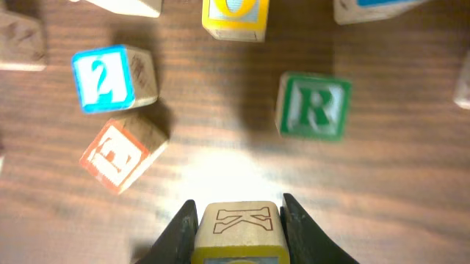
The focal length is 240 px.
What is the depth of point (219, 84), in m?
0.145
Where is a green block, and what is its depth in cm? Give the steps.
Pixel: (313, 94)
Edges: (308, 138), (316, 75)
Size in the image = √((316 - 308)² + (138 - 75)²) = 64 px
Physical size ≈ 3.0 cm
Distance = focal length · physical size / size in the image = 240 · 3.0 / 64 = 11.2 cm
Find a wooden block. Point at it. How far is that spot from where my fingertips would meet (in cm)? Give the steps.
Where the fingertips would meet: pixel (232, 218), depth ≈ 9.5 cm
Wooden block: pixel (240, 237), depth ≈ 7.8 cm
Forward = object depth - fingertip depth = 7.8 - 9.5 = -1.7 cm
Right of the fingertips ≈ 0.3 cm
Down from the fingertips ≈ 0.1 cm
Straight-line distance = √(forward² + right² + down²) = √((-1.7)² + 0.3² + 0.1²) = 1.7 cm
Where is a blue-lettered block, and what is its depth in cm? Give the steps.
Pixel: (113, 69)
Edges: (76, 85), (153, 70)
Size in the image = √((153 - 76)² + (85 - 70)²) = 78 px
Physical size ≈ 4.1 cm
Distance = focal length · physical size / size in the image = 240 · 4.1 / 78 = 12.6 cm
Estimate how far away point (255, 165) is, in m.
0.152
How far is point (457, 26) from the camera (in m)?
0.125
